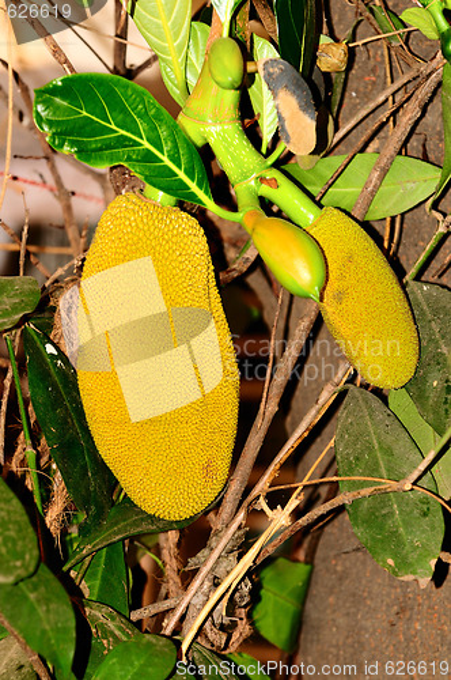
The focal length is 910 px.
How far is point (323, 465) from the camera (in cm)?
72.0
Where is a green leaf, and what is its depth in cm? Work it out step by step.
Location: (387, 513)
Edges: (352, 388), (421, 585)
Size in the image = sqrt((421 - 352)^2 + (585 - 388)^2) = 209 px
Physical size: about 13.2 cm
Distance = focal length * physical size / size in the image = 910 * 13.2 / 209 = 57.5 cm
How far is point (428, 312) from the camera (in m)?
0.588
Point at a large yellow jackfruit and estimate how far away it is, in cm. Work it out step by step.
Location: (156, 359)
Edges: (137, 196), (178, 517)
Size in the image = sqrt((178 - 137)^2 + (517 - 196)^2) = 324 px
Physical size: about 18.0 cm
Distance = focal length * physical size / size in the image = 910 * 18.0 / 324 = 50.6 cm
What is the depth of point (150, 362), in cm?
49.9
